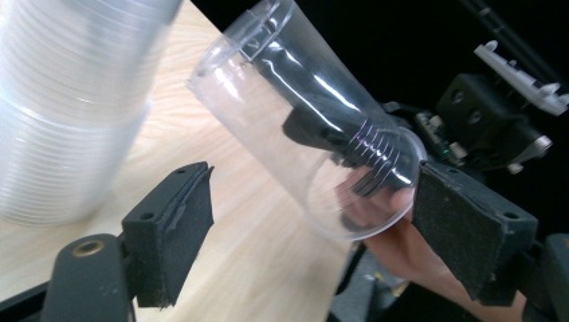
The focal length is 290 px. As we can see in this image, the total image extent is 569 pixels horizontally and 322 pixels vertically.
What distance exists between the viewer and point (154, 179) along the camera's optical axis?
251 millimetres

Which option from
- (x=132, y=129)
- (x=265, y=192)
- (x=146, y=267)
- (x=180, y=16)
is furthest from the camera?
(x=180, y=16)

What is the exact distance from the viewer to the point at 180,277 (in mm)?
77

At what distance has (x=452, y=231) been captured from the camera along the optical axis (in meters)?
0.080

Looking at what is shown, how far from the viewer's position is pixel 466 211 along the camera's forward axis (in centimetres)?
7.5

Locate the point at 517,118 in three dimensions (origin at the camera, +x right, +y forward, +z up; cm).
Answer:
(13.0, 16.0, 2.3)

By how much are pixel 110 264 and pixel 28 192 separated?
0.145m

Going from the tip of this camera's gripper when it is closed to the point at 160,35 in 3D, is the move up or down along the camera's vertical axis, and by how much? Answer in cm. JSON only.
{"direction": "up", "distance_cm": 6.4}

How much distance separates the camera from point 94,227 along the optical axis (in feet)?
0.645

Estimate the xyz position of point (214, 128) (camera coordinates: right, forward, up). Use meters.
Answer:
(-0.083, 0.347, 0.039)

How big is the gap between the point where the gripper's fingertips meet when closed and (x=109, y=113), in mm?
102

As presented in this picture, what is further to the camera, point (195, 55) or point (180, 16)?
point (180, 16)

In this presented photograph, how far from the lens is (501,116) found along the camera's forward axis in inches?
6.33

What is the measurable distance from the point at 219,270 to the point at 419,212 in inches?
7.28

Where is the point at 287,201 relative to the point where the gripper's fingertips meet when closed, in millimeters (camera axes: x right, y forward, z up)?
(-5, 236, -43)

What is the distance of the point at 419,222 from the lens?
9.6 centimetres

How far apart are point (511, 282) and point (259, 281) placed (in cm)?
21.4

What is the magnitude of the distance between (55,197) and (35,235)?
0.109ft

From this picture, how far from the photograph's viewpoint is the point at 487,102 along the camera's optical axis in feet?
0.549

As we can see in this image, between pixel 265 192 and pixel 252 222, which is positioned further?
pixel 265 192

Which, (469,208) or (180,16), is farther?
(180,16)

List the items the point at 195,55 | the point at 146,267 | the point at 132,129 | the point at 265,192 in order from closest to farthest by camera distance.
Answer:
1. the point at 146,267
2. the point at 132,129
3. the point at 265,192
4. the point at 195,55

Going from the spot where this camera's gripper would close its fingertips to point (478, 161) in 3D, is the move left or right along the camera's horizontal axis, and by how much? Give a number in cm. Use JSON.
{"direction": "right", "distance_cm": 11.2}

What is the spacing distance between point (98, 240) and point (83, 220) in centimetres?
16.2

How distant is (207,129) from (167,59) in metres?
0.119

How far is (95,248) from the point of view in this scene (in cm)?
6.2

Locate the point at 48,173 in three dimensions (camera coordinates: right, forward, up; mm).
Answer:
(-122, 150, -7)
